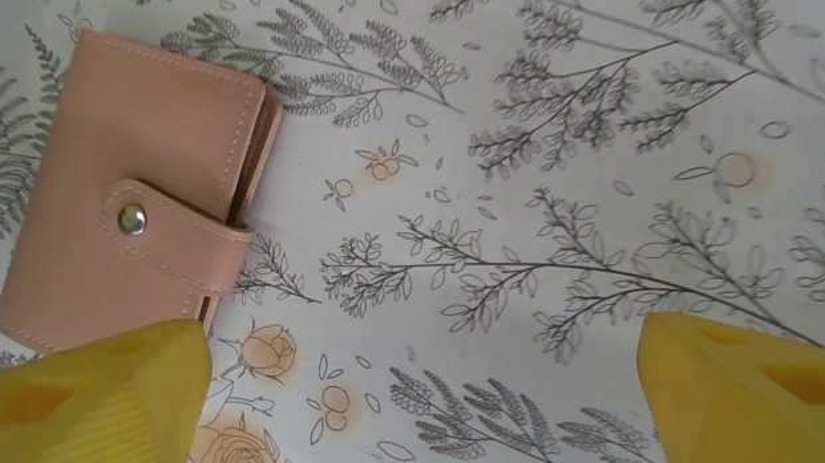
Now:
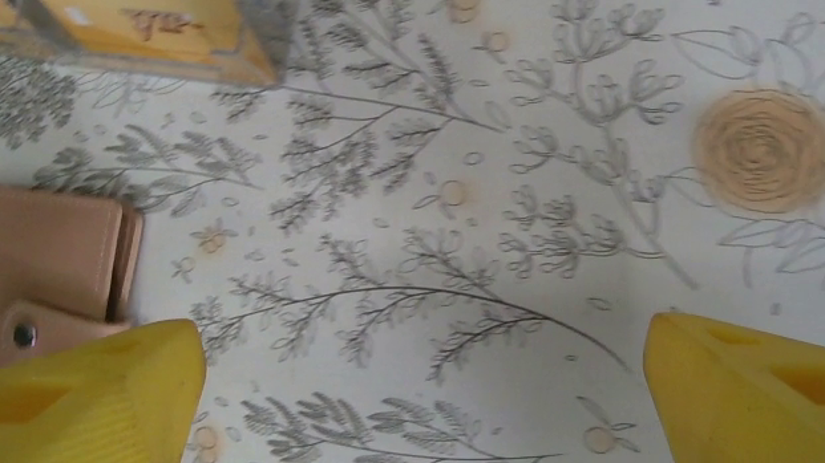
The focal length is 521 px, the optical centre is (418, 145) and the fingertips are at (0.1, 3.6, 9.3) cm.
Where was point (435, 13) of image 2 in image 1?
out of view
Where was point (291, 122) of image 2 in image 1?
[520, 35]
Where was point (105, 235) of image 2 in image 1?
[242, 119]
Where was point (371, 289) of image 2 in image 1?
[592, 269]
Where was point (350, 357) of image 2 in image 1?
[547, 347]
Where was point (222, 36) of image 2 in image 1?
out of view
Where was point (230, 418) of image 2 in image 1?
[372, 383]
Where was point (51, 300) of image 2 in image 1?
[166, 186]
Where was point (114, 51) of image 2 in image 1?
out of view
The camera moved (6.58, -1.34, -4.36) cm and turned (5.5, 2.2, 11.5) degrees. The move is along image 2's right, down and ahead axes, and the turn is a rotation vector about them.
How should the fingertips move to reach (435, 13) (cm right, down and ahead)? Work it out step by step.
Same point in image 1: out of view, so can't triangulate
Depth by eye ≈ 18.8 cm
Right of the camera = (x - centre x) × depth / focal length = (435 - 418) × 18.8 / 521 = 0.6 cm
Down from the camera = (y - centre y) × depth / focal length = (13 - 145) × 18.8 / 521 = -4.8 cm
Offset = (right, down, depth) - fingertips = (0.6, -4.8, 18.8) - (0.1, 3.6, 9.3) = (0.5, -8.4, 9.5) cm
Between the fingers? no
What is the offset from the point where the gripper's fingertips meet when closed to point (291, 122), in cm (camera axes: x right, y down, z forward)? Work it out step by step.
Same point in image 1: (520, 35)
Lens distortion: small
With the camera's turn undone = (520, 35) rotated by (-5.5, -2.2, -11.5) degrees = (480, 71)
Disparity in x = 480 - 291 = 189 px
Pixels from centre = 480 - 418 = 62 px
Depth = (focal length × move right - pixels from centre × move ahead) / disparity = (521 × 6.58 - 62 × (-4.36)) / 189 = (3428.18 - (-270.32)) / 189 = 3698.5 / 189 = 19.6 cm
Right of the camera = (x - centre x) × depth / focal length = (291 - 418) × 19.6 / 521 = -4.8 cm
Down from the camera = (y - centre y) × depth / focal length = (122 - 145) × 19.6 / 521 = -0.9 cm
Offset = (right, down, depth) - fingertips = (-4.8, -0.9, 19.6) - (0.1, 3.6, 9.3) = (-4.9, -4.5, 10.3) cm
Between the fingers? no
